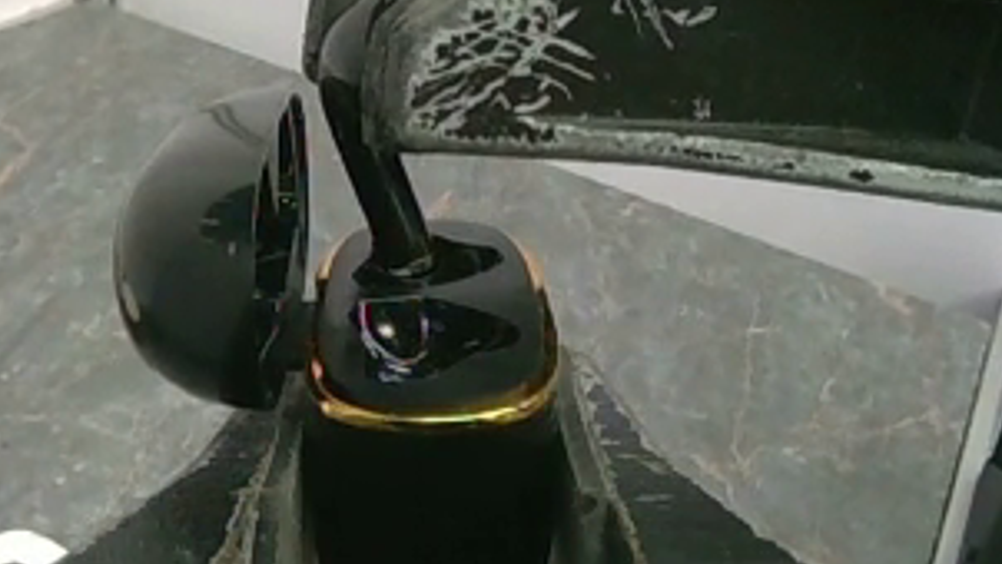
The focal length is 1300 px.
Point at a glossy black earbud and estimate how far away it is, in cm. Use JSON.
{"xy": [214, 233], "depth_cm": 12.7}
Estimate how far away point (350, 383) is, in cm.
12.2
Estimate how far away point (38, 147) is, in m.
0.803
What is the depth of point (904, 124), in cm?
14.6
